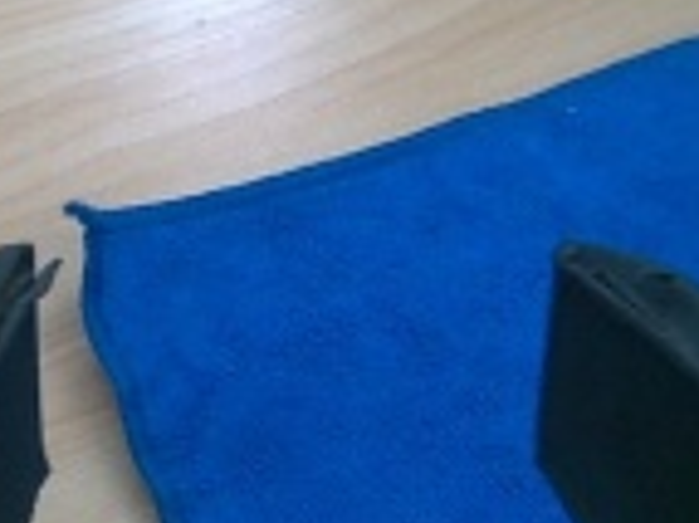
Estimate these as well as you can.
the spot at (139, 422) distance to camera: 8.8 in
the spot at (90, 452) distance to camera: 8.7 in
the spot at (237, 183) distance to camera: 11.1 in
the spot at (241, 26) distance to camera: 12.7 in
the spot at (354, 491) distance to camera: 8.9 in
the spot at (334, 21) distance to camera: 13.2 in
